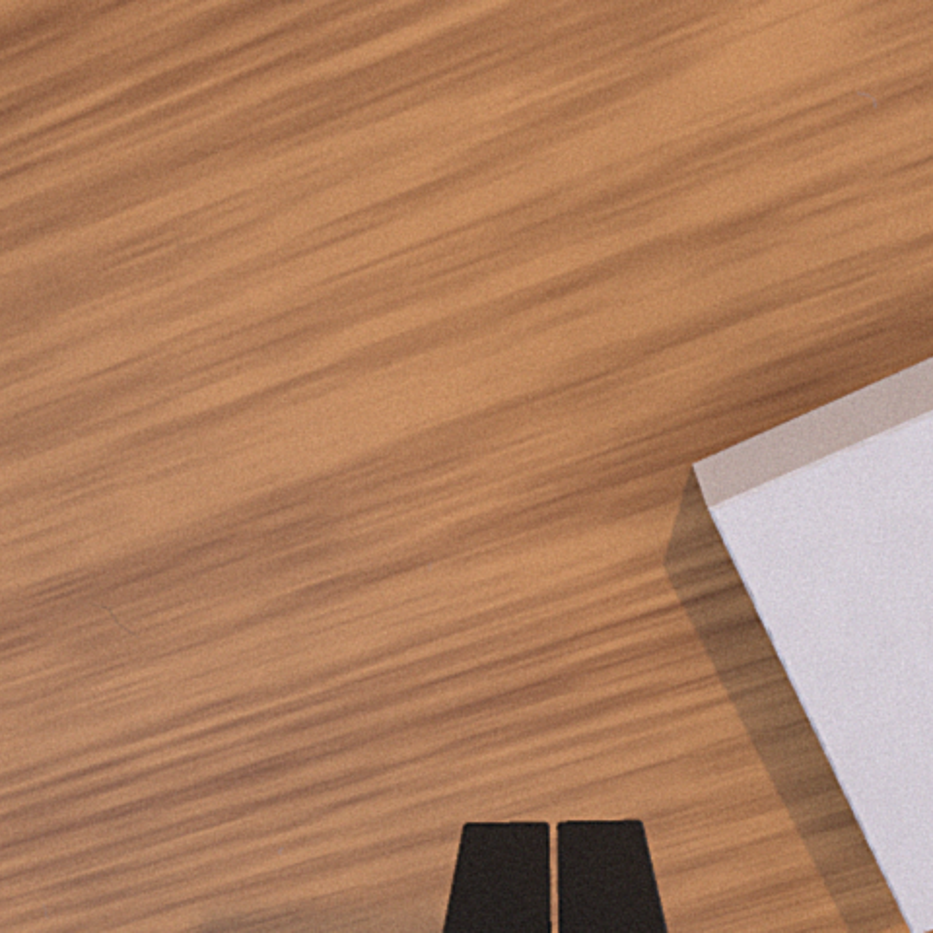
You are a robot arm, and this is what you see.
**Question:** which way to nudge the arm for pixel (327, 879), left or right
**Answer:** Left

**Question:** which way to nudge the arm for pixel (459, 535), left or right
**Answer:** Left

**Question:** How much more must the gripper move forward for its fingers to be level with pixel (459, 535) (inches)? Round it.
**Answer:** 5 in

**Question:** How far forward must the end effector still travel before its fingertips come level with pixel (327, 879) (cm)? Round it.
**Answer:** 13 cm

